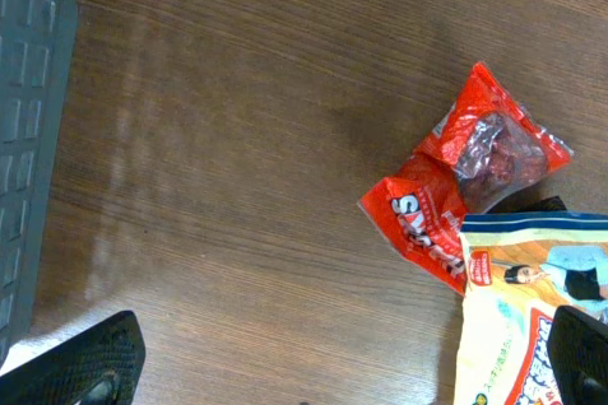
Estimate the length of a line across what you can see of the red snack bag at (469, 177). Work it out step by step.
Physical size ~ 14.1 cm
Opposite edges: (403, 256), (526, 112)
Size in pixels = sqrt((526 - 403)**2 + (256 - 112)**2) = 189 px
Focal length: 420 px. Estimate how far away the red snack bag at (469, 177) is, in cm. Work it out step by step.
Distance from the camera = focal length * physical size / size in pixels = 420 * 14.1 / 189 = 31.3 cm
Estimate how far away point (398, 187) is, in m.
0.297
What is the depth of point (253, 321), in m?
0.361
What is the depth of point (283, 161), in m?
0.340
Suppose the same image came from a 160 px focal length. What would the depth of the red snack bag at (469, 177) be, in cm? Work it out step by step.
Distance from the camera = focal length * physical size / size in pixels = 160 * 14.1 / 189 = 11.9 cm
